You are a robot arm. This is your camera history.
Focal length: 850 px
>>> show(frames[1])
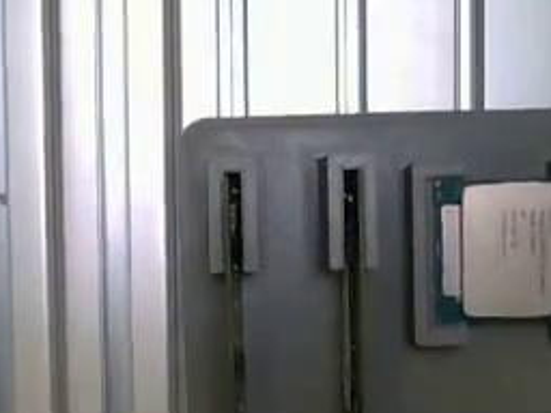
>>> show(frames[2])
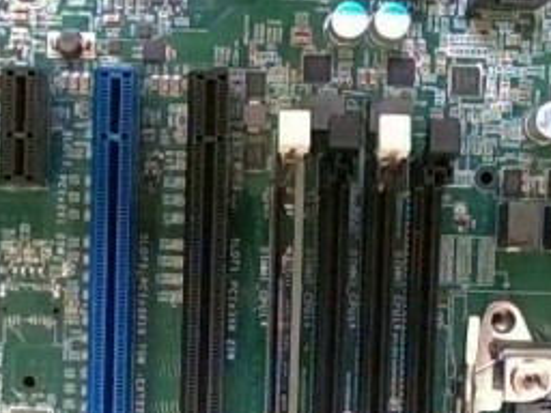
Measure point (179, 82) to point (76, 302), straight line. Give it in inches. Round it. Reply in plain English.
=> Approximately 2 in.
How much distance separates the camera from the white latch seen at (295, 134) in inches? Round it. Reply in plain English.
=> Maybe 7 in.
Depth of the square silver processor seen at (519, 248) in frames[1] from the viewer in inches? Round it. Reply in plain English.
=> Somewhere near 11 in.
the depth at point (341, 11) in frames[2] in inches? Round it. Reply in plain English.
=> Point (341, 11) in frames[2] sits about 7 in away.
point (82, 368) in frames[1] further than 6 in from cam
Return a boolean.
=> True
